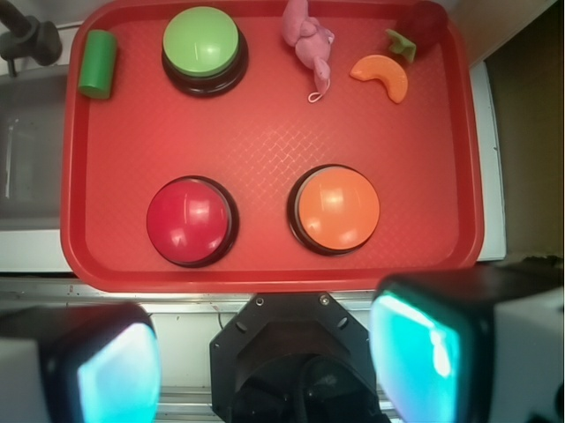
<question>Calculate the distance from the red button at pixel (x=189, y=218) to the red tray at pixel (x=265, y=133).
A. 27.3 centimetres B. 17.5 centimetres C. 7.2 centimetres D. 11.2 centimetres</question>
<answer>D. 11.2 centimetres</answer>
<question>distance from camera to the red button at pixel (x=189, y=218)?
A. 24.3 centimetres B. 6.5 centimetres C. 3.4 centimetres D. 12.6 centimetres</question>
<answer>A. 24.3 centimetres</answer>
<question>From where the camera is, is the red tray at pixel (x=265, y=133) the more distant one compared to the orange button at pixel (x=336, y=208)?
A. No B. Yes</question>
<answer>B. Yes</answer>
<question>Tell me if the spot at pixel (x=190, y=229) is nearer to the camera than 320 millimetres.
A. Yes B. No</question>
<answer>A. Yes</answer>
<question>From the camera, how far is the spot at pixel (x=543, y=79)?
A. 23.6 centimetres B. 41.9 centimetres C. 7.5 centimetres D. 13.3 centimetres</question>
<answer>A. 23.6 centimetres</answer>
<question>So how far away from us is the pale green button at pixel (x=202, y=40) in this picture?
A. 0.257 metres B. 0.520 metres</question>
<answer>A. 0.257 metres</answer>
